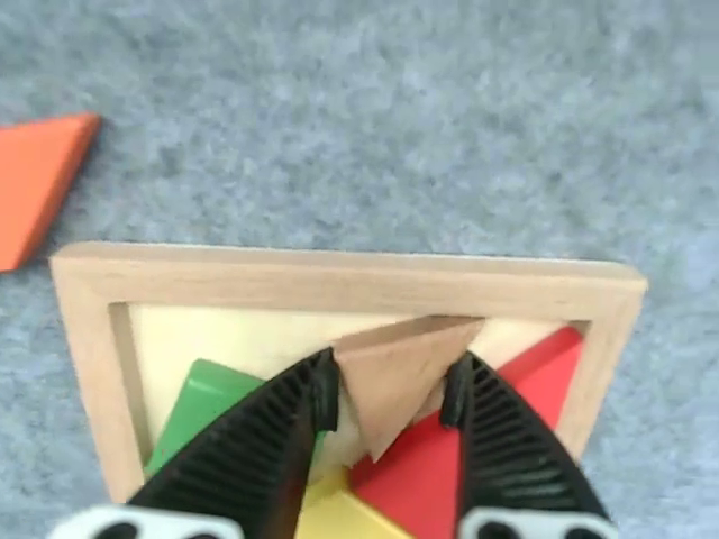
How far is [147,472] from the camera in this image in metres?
0.126

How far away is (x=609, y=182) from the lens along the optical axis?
102 mm

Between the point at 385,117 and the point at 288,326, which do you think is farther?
the point at 288,326

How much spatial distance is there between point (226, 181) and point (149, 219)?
0.061 ft

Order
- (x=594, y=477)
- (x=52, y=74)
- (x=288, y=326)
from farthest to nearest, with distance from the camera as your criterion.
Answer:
(x=594, y=477) → (x=288, y=326) → (x=52, y=74)

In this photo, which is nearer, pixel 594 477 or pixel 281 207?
pixel 281 207

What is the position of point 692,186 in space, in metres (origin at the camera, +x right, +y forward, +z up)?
(0.065, 0.103, 0.017)

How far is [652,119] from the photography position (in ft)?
0.315

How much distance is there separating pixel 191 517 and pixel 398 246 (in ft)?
0.205

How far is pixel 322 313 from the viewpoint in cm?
11.5

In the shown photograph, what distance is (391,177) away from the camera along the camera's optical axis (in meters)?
0.101

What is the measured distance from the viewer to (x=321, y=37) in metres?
0.088

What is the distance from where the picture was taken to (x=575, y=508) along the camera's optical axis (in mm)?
77

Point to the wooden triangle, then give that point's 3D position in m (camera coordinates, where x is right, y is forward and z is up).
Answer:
(393, 377), at (0.005, 0.110, -0.024)

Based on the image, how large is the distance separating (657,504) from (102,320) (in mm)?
160

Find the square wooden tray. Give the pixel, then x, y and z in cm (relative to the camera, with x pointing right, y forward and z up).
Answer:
(336, 276), at (-0.7, 10.3, -0.1)

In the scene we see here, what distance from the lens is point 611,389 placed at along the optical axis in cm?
12.9

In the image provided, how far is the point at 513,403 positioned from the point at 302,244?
5.4cm

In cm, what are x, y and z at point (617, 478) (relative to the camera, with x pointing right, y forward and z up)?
(7.0, 14.5, -6.0)
